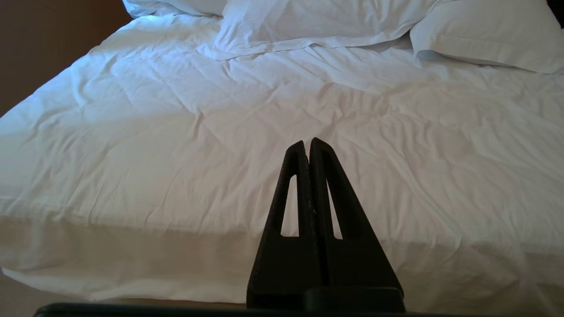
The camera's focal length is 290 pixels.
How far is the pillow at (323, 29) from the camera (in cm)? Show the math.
Actual size ≈ 62.3 cm
Opposite edges: (220, 29), (408, 29)
Size in pixels = 408 - 220 = 188 px
Distance from the camera = focal length * actual size / size in pixels = 290 * 62.3 / 188 = 96.1 cm
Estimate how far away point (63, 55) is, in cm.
176.8
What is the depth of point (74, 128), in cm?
65.5
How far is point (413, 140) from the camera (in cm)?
60.8
